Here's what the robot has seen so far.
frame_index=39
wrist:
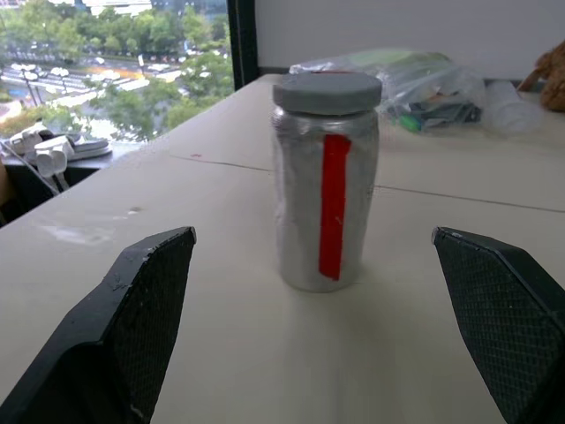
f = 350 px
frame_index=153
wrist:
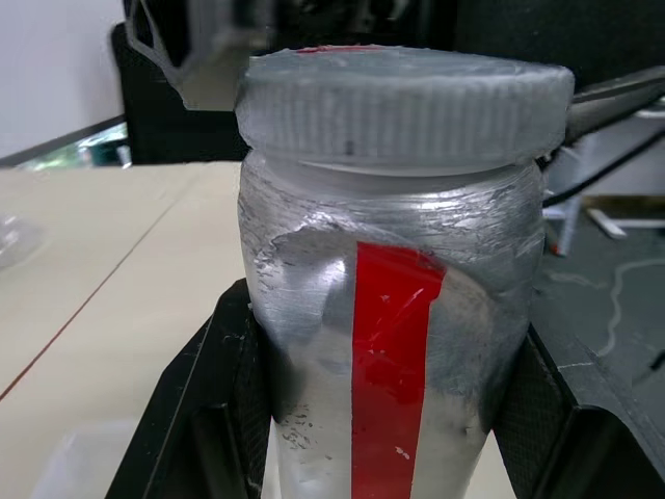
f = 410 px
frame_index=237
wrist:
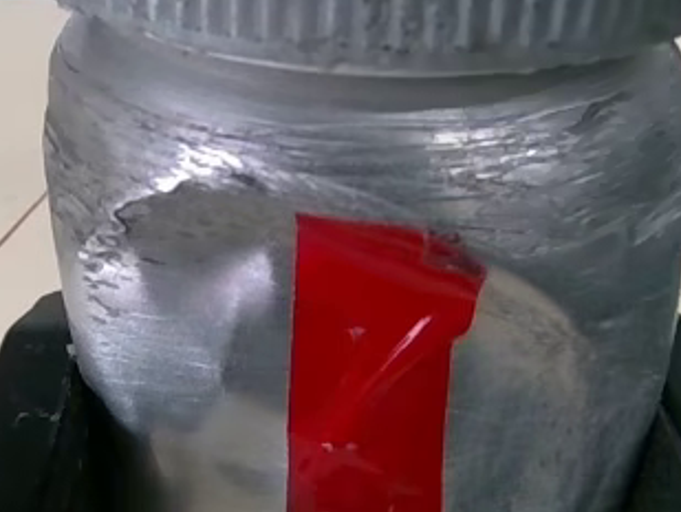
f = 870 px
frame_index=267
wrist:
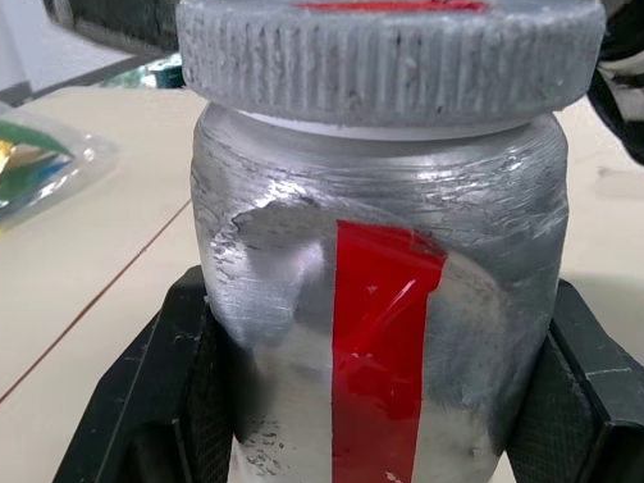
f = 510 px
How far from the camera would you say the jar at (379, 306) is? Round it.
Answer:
About 6 cm.
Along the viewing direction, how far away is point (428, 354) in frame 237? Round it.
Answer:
It's roughly 6 cm from the lens.
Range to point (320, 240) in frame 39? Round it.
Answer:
The depth is 18 cm.
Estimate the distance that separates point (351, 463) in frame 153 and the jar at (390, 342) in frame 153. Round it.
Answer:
Best guess: 3 cm.
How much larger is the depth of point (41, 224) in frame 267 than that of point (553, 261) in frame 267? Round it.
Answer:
Approximately 33 cm.
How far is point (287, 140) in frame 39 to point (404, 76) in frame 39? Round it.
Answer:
It comes to 35 cm.
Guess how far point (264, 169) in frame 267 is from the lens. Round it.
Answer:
The camera is 6 cm from point (264, 169) in frame 267.
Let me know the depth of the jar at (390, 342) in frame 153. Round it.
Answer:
About 6 cm.
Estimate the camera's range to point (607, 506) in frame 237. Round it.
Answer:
7 cm from the camera.
